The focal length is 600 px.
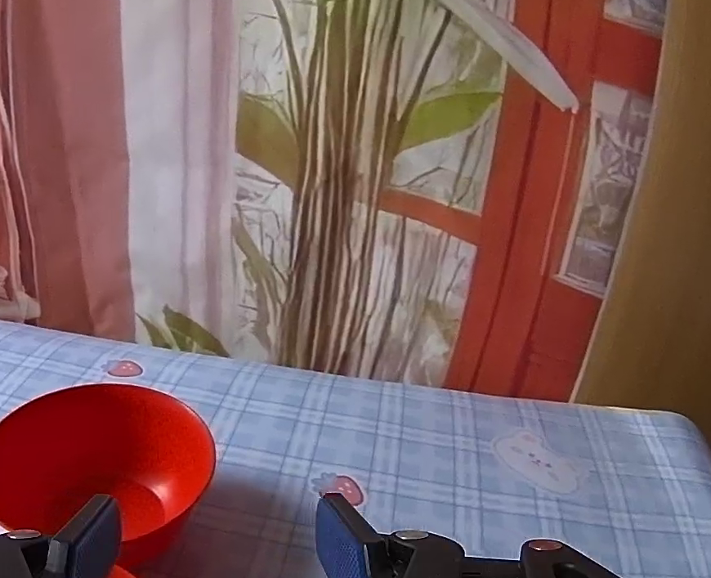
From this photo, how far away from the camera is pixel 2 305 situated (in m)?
0.573

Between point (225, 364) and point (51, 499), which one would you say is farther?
point (225, 364)

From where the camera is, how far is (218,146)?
18.50 inches

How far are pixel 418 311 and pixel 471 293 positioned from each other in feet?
0.154

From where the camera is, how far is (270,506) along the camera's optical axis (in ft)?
1.062

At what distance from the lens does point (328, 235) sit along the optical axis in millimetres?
486

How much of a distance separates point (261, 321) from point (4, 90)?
316 mm

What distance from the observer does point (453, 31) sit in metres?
0.399

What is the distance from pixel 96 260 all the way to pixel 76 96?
159mm

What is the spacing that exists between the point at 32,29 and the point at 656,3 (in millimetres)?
486

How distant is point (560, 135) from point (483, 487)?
0.247m

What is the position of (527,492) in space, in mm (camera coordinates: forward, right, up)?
(361, 113, -123)

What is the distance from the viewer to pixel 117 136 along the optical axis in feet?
1.560

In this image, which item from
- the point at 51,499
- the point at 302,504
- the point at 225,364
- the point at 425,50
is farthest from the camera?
the point at 225,364

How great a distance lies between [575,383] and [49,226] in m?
0.490

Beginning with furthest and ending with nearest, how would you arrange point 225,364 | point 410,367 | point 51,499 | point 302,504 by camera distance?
point 410,367 > point 225,364 > point 302,504 > point 51,499

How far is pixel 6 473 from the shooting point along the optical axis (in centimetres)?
26.5

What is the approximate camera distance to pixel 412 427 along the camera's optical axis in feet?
1.335

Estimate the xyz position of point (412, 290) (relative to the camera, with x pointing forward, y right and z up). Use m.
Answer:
(0.484, 0.045, -0.001)

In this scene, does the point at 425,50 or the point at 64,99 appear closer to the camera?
the point at 425,50

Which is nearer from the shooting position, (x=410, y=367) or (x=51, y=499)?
(x=51, y=499)

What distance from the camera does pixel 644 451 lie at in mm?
413

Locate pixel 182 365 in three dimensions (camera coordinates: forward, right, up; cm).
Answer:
(44.4, -12.9, -5.7)
